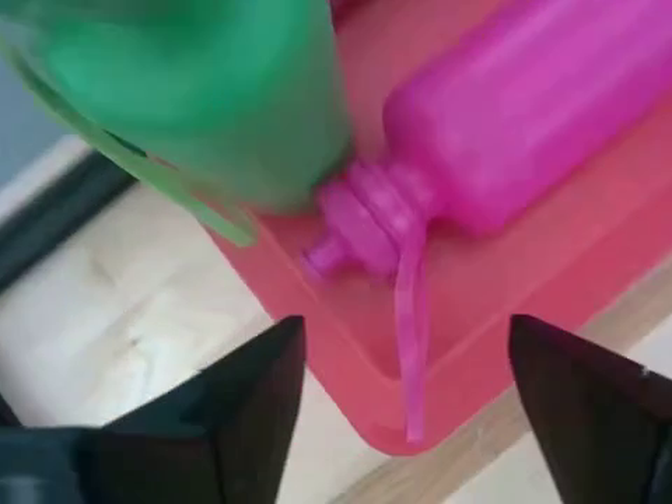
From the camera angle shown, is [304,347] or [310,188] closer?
[304,347]

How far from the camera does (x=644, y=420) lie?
0.193ft

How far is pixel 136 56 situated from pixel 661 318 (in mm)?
247

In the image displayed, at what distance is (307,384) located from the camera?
0.23 meters

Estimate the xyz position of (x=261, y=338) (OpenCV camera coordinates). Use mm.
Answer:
(-15, 17, 92)

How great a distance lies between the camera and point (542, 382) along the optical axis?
0.286ft

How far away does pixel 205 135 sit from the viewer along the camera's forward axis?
11.4 centimetres

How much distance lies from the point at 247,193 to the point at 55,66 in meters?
0.08

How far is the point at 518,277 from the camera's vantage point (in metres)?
0.22

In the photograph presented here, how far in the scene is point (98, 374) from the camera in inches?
9.82

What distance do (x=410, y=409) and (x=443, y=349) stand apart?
0.226 ft

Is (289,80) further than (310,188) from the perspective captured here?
No

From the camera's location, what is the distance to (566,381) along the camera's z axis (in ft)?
0.26

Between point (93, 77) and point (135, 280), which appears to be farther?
point (135, 280)

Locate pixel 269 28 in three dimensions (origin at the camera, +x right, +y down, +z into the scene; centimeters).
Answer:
(-1.5, -5.0, 10.2)

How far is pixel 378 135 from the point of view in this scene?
9.43 inches

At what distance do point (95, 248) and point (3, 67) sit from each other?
11.8cm
